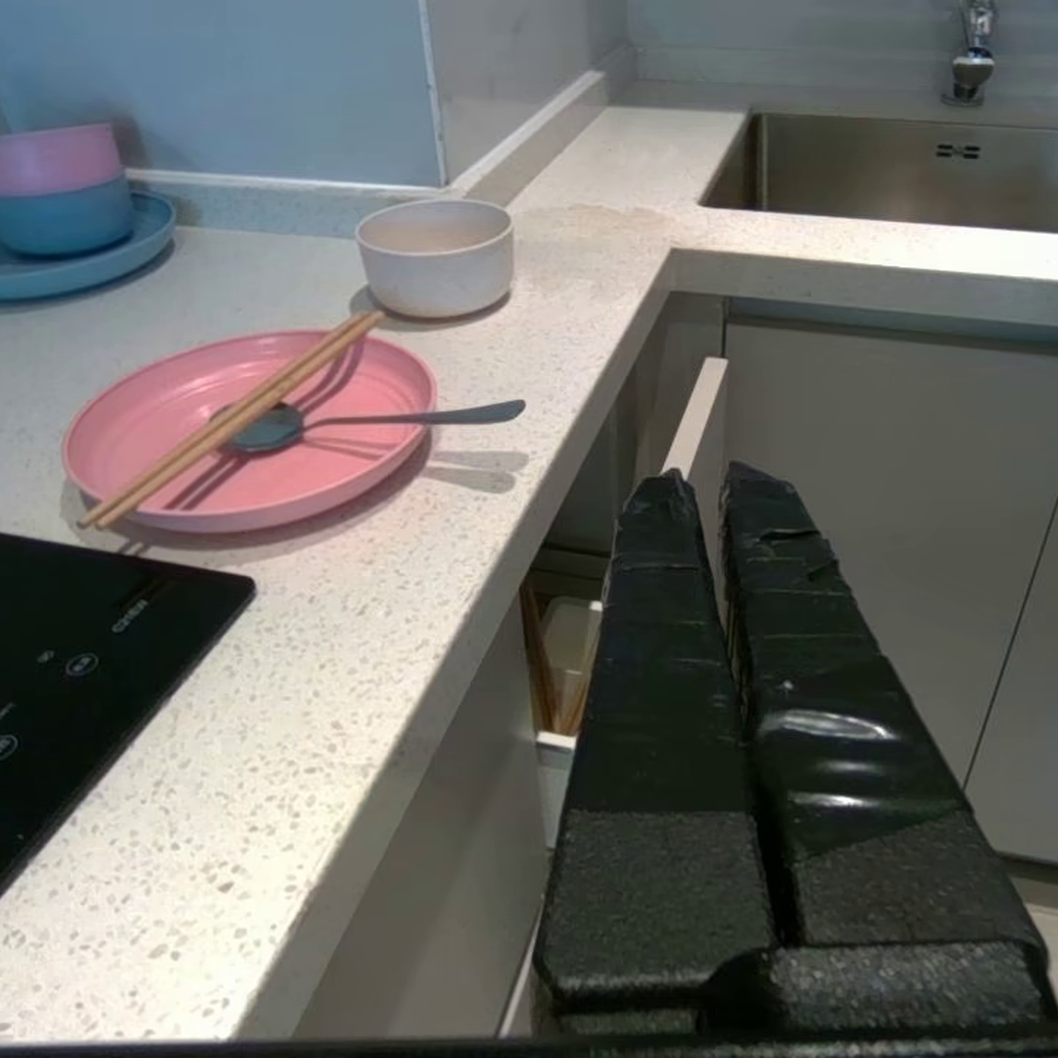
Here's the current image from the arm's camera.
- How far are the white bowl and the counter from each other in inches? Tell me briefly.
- I'd say 14.7 inches.
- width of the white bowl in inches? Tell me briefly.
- Maybe 4.1 inches.
